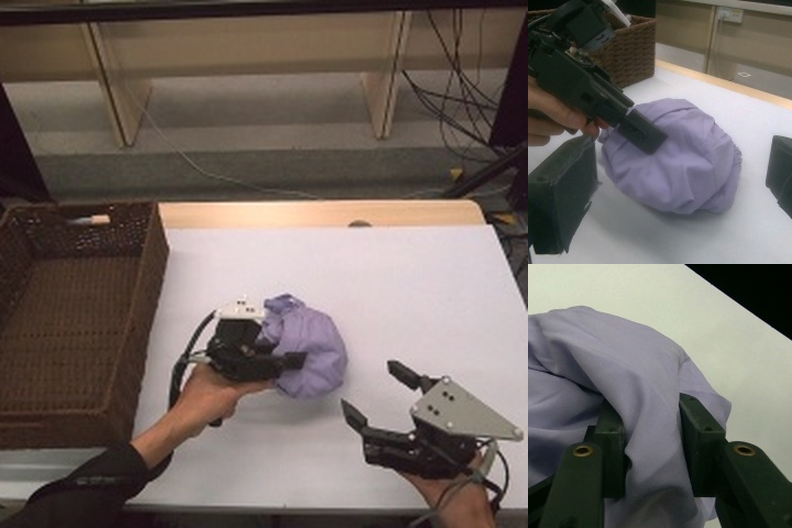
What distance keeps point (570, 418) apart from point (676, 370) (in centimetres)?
5.6

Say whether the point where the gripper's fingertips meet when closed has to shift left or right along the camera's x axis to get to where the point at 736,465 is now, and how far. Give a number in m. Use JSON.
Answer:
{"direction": "right", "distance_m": 0.025}

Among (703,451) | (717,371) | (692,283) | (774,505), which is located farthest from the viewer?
(692,283)

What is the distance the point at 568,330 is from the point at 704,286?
36.9 cm

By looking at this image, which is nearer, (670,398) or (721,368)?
(670,398)

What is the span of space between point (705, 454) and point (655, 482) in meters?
0.018

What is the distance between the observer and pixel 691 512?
83 mm

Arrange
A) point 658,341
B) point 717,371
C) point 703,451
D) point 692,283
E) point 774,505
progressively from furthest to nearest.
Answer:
1. point 692,283
2. point 717,371
3. point 658,341
4. point 703,451
5. point 774,505

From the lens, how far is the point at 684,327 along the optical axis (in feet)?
1.026

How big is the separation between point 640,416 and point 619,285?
0.271m

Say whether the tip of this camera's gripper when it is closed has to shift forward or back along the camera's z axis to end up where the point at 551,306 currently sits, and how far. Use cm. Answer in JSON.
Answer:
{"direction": "forward", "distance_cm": 11.5}

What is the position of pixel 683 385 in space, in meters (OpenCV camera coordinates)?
(0.012, -0.006, 0.130)

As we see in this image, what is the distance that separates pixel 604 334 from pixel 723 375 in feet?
0.674

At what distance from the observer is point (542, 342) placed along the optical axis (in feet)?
0.325

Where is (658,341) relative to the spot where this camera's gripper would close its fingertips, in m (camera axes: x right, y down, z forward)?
(0.004, -0.037, 0.016)

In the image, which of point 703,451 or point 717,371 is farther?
point 717,371

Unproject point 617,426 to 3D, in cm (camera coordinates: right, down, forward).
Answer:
(-1.4, 1.0, 7.9)

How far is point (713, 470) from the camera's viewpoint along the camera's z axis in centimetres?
8.0

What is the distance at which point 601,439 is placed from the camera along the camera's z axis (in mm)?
74

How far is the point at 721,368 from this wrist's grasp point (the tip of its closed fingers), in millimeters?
200

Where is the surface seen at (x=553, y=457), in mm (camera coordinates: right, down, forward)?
(-41, 24, 88)

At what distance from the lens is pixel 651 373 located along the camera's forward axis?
0.096m

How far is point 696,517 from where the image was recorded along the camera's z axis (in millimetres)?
86

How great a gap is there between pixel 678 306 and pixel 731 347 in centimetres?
9.2

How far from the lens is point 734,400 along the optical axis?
26.8 cm

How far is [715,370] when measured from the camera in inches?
11.31

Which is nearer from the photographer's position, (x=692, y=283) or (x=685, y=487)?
(x=685, y=487)
